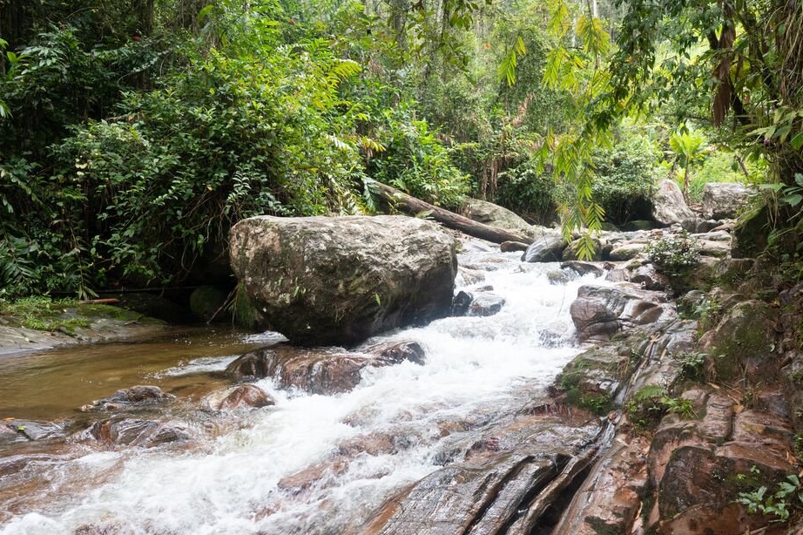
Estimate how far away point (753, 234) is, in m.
3.646
